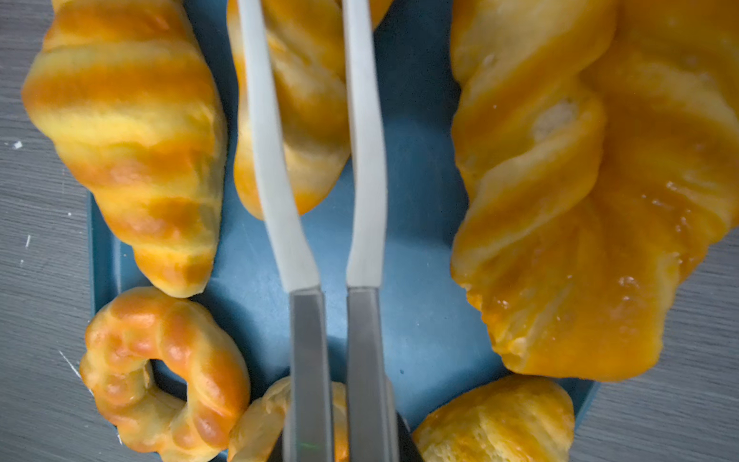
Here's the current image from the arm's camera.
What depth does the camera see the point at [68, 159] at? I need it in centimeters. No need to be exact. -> 12 centimeters
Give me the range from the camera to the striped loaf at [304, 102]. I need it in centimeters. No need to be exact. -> 10 centimeters
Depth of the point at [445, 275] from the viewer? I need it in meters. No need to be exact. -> 0.16 meters
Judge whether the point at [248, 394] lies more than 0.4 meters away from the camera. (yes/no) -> No
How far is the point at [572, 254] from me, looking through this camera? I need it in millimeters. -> 114 millimeters
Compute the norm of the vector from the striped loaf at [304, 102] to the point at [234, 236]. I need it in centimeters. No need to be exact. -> 10 centimeters
